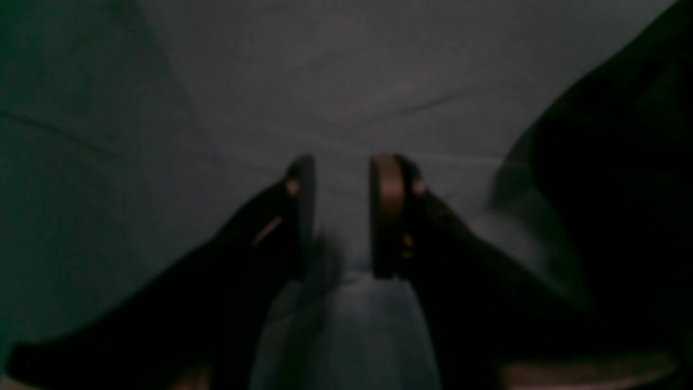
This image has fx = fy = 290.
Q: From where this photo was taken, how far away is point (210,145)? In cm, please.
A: 15.2 centimeters.
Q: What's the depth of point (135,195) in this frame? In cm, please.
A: 15.6 centimeters.
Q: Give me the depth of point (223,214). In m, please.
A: 0.153 meters.
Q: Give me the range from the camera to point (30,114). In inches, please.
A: 6.2 inches.
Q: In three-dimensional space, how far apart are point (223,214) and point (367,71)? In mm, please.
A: 103 millimeters.
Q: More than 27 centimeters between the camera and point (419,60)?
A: No.
